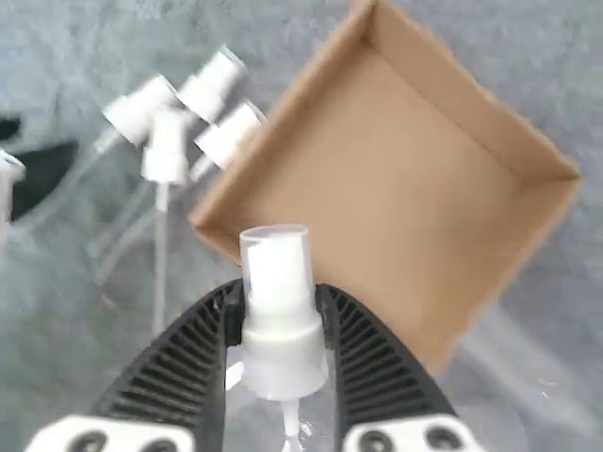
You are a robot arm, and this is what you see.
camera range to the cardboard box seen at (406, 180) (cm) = 28
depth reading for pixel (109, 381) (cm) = 28
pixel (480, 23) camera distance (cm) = 28
